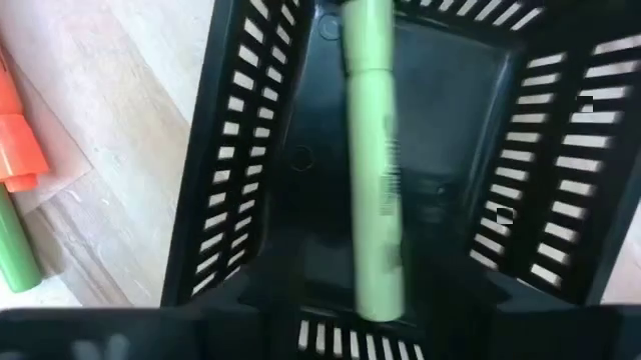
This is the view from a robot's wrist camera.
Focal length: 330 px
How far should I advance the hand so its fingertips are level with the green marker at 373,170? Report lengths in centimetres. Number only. 2.2
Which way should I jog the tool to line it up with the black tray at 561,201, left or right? right
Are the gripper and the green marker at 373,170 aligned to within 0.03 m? yes
